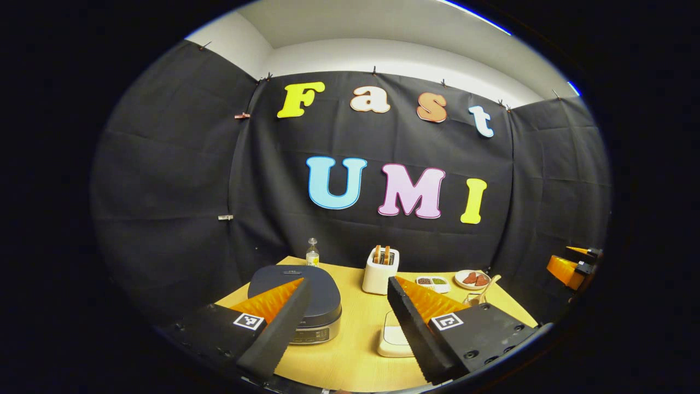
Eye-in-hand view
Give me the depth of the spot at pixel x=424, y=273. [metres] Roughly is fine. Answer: roughly 0.82 metres
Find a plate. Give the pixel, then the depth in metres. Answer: x=473, y=278, 0.65 metres
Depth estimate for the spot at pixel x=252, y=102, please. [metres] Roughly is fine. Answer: roughly 0.94 metres
